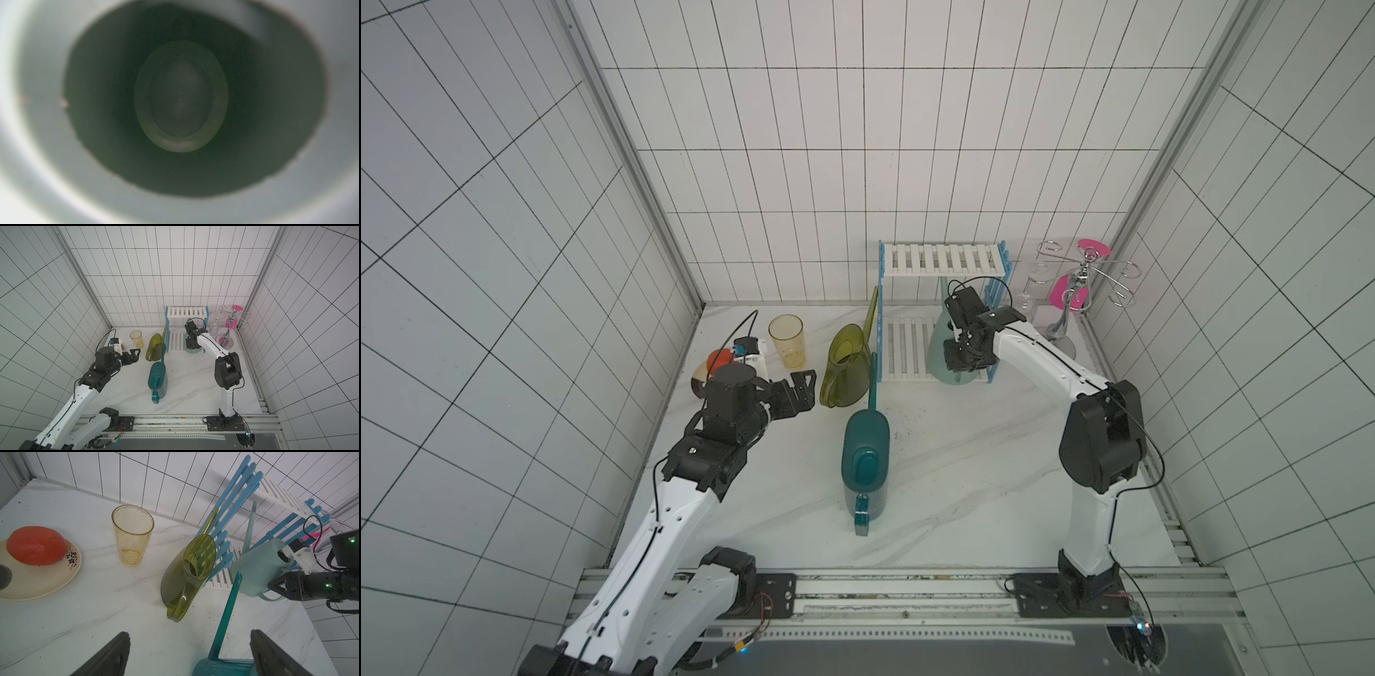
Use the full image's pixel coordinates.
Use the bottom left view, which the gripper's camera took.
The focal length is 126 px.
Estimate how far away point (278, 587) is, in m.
0.33
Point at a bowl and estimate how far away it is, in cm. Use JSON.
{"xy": [38, 580], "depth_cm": 26.0}
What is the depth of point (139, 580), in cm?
34.8
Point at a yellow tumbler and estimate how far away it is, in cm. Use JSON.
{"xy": [132, 535], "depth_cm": 24.9}
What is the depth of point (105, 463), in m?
0.38
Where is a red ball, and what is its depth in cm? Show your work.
Pixel: (35, 544)
Endpoints: (36, 526), (36, 565)
Size in pixels = 565 - 526 = 39 px
Physical size: about 7.3 cm
Depth = focal length * physical size / size in pixels = 126 * 7.3 / 39 = 23.6 cm
